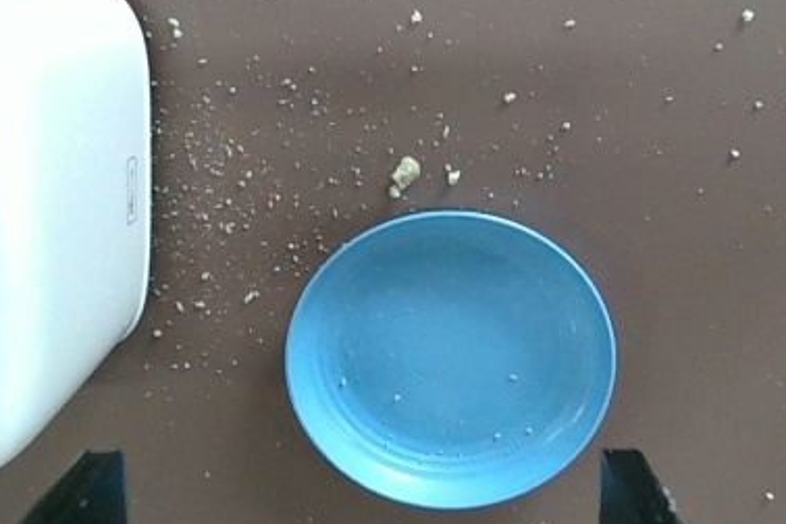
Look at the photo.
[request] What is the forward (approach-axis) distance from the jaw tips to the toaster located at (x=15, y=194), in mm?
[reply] 164 mm
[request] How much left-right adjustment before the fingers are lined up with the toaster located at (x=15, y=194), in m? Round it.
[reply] 0.15 m to the left
